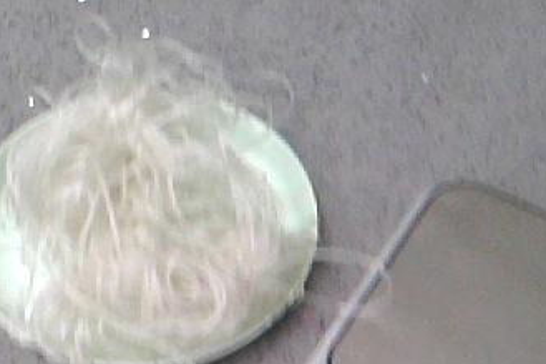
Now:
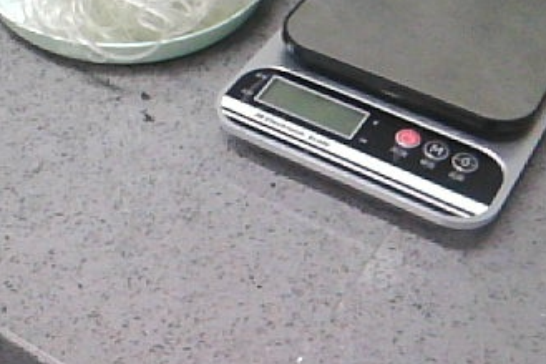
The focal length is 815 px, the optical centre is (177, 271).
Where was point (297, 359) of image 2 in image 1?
out of view
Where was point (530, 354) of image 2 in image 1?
out of view
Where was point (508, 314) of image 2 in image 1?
out of view
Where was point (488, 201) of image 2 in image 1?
out of view
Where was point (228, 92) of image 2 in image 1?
out of view
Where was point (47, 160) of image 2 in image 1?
out of view
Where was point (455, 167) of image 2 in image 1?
out of view
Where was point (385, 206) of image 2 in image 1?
out of view
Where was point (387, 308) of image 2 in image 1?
out of view
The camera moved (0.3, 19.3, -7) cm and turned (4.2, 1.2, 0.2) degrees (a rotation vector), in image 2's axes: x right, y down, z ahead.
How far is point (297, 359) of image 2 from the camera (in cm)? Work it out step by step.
Same point in image 1: out of view, so can't triangulate
Depth by eye ≈ 34.8 cm
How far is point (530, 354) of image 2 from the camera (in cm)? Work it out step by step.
Same point in image 1: out of view, so can't triangulate
Depth by eye ≈ 35.0 cm
